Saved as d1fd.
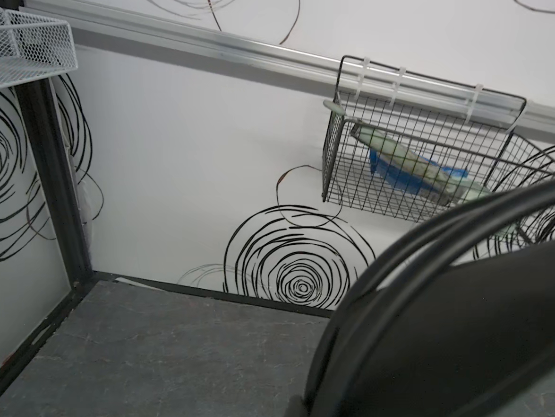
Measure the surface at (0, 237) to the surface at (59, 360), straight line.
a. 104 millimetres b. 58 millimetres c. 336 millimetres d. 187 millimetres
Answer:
d
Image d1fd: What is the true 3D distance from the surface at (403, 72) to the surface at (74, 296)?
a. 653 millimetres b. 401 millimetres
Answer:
a
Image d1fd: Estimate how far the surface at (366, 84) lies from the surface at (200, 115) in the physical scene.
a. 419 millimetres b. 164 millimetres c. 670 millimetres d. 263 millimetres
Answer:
d
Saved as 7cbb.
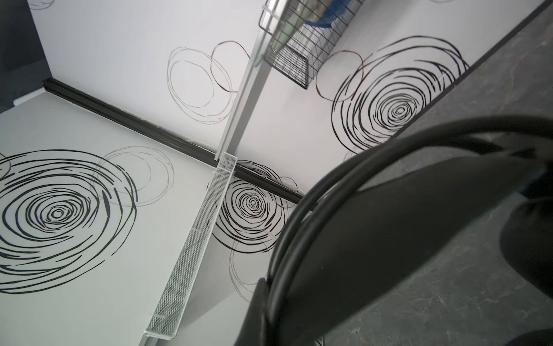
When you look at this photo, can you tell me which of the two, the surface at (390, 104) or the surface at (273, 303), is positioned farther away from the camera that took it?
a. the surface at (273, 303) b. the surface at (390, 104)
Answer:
b
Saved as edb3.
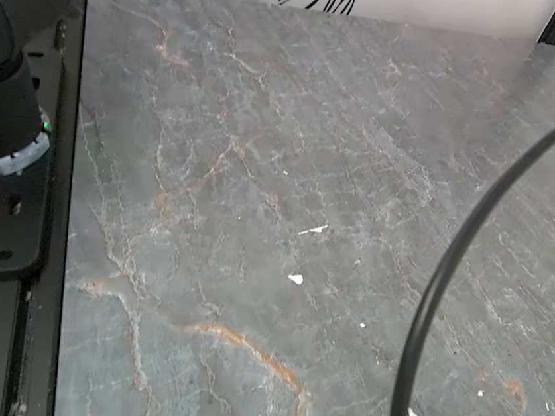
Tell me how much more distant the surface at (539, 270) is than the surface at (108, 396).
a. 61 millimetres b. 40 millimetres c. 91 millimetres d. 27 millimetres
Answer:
c
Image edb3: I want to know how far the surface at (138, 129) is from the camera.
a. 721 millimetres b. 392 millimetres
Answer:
b
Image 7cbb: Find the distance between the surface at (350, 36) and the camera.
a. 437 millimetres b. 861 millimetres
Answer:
a
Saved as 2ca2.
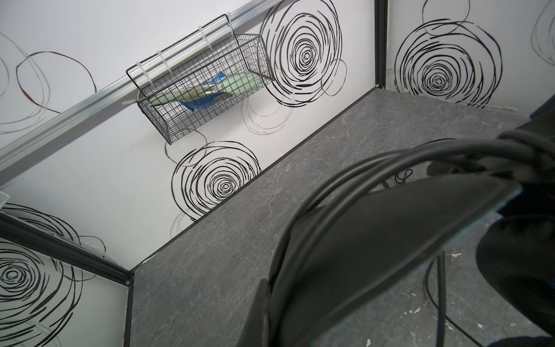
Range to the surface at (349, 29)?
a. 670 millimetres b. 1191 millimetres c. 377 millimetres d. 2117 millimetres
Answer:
a
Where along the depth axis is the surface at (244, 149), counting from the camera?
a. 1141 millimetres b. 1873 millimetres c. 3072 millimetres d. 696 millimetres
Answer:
d
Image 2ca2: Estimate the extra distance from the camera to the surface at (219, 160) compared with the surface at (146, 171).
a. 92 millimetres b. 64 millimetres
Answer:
a
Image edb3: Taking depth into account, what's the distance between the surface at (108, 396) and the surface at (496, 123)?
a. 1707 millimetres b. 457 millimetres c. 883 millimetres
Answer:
b
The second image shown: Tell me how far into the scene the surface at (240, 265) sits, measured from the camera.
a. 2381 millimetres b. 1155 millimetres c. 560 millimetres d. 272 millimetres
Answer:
c
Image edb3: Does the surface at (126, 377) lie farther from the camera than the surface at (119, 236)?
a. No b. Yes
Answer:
a
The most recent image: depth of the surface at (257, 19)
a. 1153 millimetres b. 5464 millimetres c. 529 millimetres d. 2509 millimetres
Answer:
c
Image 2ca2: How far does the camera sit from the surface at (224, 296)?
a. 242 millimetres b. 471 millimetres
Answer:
b
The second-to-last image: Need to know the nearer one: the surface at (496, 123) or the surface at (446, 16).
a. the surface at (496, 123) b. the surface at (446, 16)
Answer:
a
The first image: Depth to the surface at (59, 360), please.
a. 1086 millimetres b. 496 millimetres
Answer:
b
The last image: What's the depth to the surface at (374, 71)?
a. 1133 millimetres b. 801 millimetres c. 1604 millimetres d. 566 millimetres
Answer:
b
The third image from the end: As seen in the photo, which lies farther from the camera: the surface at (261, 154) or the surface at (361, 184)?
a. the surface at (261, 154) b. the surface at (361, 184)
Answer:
a
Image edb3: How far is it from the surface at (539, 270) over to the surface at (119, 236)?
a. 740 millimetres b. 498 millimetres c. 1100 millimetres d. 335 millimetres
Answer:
d
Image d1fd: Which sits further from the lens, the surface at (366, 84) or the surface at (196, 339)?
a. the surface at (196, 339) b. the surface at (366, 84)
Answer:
a
